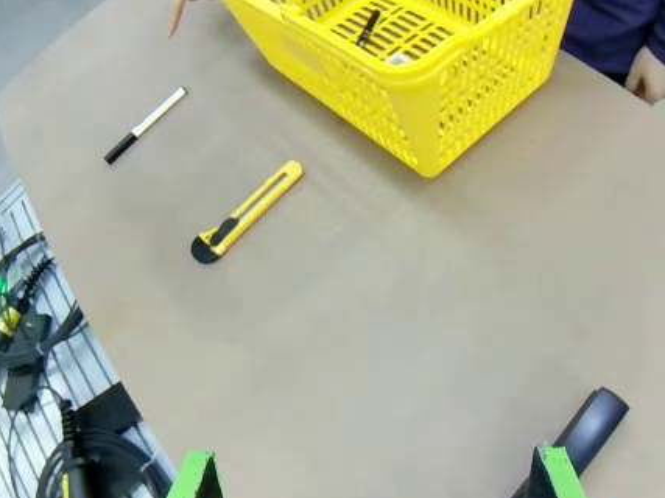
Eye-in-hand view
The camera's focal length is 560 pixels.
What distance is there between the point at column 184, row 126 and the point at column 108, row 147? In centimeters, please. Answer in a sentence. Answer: A string stretched from the point at column 184, row 126 to the point at column 108, row 147 would measure 11.5 cm.
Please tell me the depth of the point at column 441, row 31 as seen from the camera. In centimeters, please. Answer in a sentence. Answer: The point at column 441, row 31 sits 63.7 cm from the camera.
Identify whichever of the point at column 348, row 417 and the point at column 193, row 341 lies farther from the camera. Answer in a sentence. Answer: Given the point at column 348, row 417 and the point at column 193, row 341, the farther one from the lens is the point at column 193, row 341.
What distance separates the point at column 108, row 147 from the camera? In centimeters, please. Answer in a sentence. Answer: The point at column 108, row 147 is at a depth of 70.3 cm.
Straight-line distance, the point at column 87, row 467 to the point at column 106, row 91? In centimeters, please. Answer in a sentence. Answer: The distance of the point at column 87, row 467 from the point at column 106, row 91 is about 51.8 cm.
